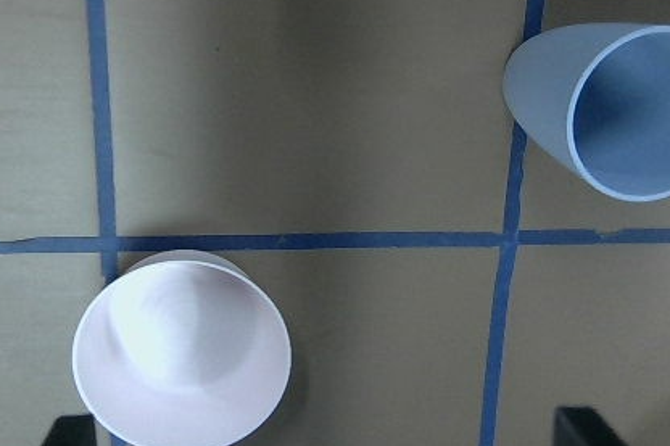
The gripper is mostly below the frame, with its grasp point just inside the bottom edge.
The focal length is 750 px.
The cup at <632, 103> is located 306mm from the end effector's fingertips.
